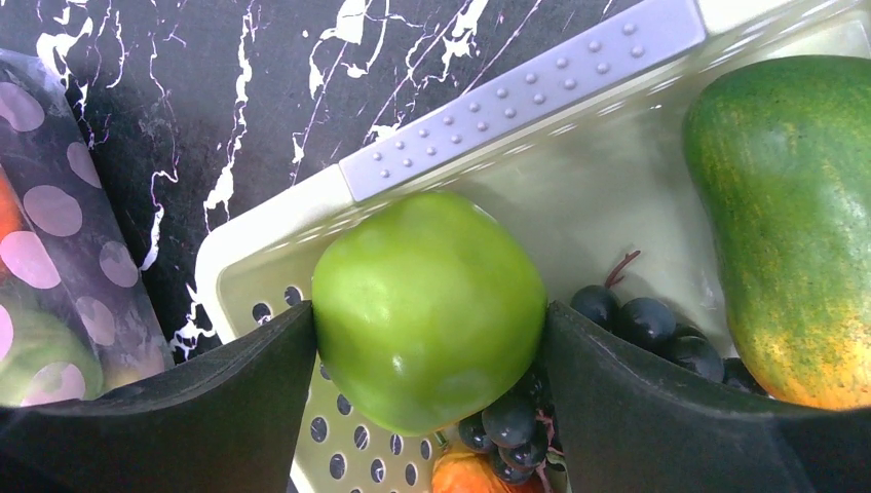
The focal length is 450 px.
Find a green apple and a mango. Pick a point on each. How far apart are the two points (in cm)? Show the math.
Green apple: pixel (428, 298), depth ≈ 11.9 cm
Mango: pixel (791, 227), depth ≈ 10.4 cm
Gap in the image plane ≈ 8.8 cm
Depth gap = 11.9 - 10.4 = 1.5 cm
Distance = sqrt(gap in the image plane^2 + depth gap^2) = sqrt(8.8^2 + 1.5^2) = 8.9 cm
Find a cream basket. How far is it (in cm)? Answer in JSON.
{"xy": [236, 267], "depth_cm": 13.2}
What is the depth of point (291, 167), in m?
0.21
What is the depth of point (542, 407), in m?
0.15
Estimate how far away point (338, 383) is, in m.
0.14
